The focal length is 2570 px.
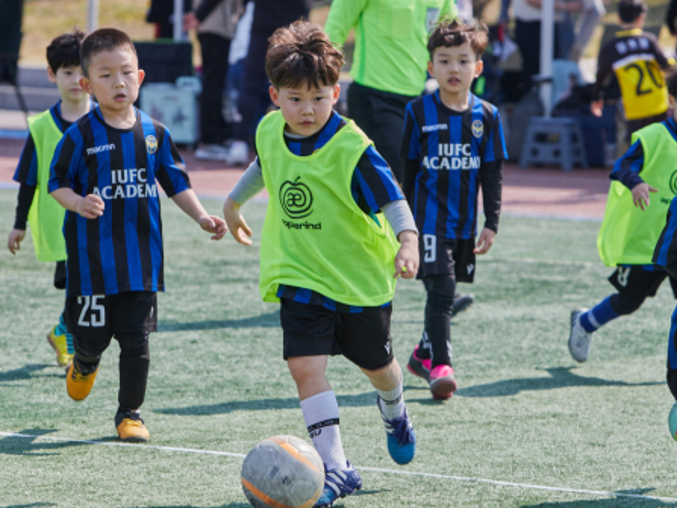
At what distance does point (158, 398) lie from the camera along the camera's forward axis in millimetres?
11031

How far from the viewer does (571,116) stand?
28.8 m

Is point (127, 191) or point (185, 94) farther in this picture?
point (185, 94)

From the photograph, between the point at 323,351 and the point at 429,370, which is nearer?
the point at 323,351

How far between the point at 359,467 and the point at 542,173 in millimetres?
19360

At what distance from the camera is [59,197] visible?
9.30 m

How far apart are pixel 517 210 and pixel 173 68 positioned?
896 cm

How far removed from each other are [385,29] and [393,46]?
10 cm

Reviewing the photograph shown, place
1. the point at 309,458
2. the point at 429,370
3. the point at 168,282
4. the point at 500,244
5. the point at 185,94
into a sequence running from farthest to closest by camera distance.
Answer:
the point at 185,94, the point at 500,244, the point at 168,282, the point at 429,370, the point at 309,458

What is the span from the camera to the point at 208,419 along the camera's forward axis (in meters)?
10.3

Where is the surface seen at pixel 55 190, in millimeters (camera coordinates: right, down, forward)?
(-1034, -232, 9394)

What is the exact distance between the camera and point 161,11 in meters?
34.1

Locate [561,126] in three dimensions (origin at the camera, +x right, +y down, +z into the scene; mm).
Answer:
(2453, -1402, 28306)

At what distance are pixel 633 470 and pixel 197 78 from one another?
906 inches

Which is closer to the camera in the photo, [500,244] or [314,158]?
[314,158]

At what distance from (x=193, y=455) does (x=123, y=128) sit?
129 centimetres

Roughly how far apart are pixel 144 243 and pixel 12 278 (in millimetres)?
6979

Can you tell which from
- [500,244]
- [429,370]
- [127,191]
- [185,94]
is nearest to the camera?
[127,191]

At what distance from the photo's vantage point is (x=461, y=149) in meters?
11.6

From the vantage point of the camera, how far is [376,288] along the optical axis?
844 centimetres

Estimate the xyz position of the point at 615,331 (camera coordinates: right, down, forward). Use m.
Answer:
(1.52, 0.42, 14.12)

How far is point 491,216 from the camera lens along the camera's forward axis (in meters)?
11.6

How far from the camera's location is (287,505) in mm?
7696
